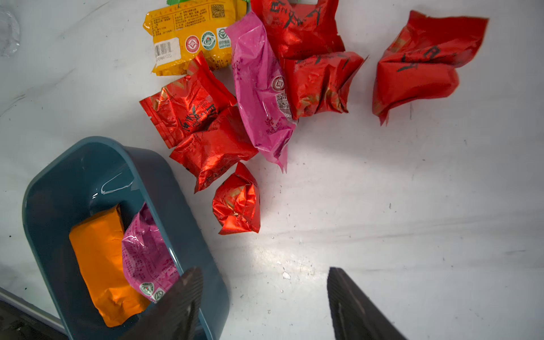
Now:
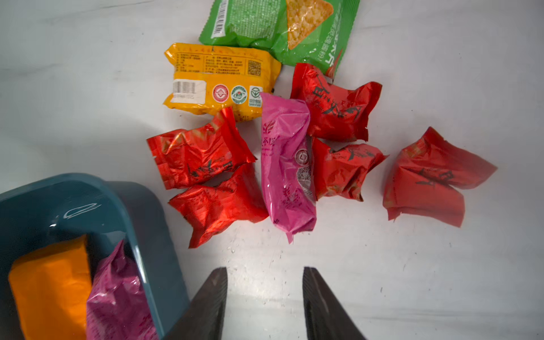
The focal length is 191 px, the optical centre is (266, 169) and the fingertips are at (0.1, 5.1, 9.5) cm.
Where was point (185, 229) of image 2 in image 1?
[190, 181]
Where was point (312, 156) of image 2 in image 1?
[285, 76]
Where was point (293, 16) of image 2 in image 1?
out of view
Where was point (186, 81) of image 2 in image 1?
[162, 43]
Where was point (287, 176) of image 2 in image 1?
[267, 106]
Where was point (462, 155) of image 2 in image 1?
[448, 24]
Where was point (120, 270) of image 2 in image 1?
[148, 219]
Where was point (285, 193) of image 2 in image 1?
[268, 123]
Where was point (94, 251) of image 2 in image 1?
[125, 213]
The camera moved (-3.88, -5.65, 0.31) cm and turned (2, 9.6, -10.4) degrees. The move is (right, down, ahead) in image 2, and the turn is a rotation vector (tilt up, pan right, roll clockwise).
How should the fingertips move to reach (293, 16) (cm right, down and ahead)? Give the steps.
In image 1: out of view, so can't triangulate
Depth ≈ 16.5 cm
Right of the camera ≈ 2.3 cm
Down from the camera ≈ -12.4 cm
From the fingertips = (right, down, depth) - fingertips = (2.3, -12.4, 16.5) - (0.1, 5.1, 9.5) = (2.2, -17.5, 7.0) cm
Would closing now pinch that exact spot? no
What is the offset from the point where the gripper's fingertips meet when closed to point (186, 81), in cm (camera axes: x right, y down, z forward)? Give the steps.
In image 1: (162, 43)
Lens distortion: small
Without the rotation = (162, 43) rotated by (-2, -9.6, 10.4) degrees = (147, 19)
Parallax in y = 19 - 81 = -62 px
Pixels from centre = 19 - 169 = -150 px
Depth = (focal length × move down - pixels from centre × move ahead) / parallax = (191 × (-5.65) - (-150) × 0.31) / (-62) = (-1079.15 - (-46.5)) / (-62) = -1032.65 / (-62) = 16.7 cm
Right of the camera ≈ -7.0 cm
Down from the camera ≈ -7.2 cm
From the fingertips = (right, down, depth) - fingertips = (-7.0, -7.2, 16.7) - (0.1, 5.1, 9.5) = (-7.1, -12.3, 7.2) cm
Would closing now pinch that exact spot? no
